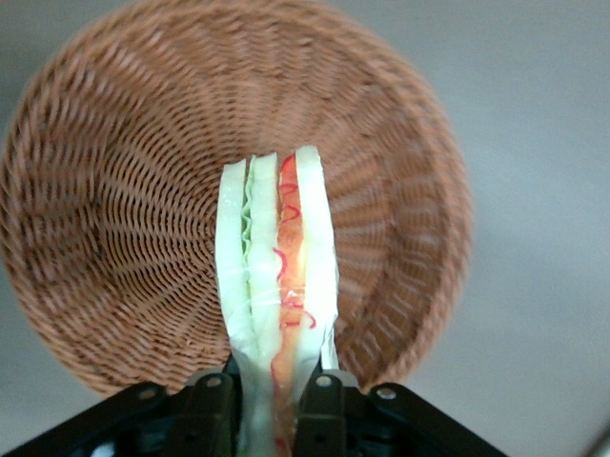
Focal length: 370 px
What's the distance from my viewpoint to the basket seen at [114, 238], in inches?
10.5
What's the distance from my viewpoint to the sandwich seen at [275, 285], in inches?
5.0
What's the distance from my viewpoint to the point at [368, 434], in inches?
4.1
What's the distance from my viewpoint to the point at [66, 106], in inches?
8.5
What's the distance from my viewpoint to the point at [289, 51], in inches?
8.6
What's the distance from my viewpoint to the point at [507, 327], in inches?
12.1
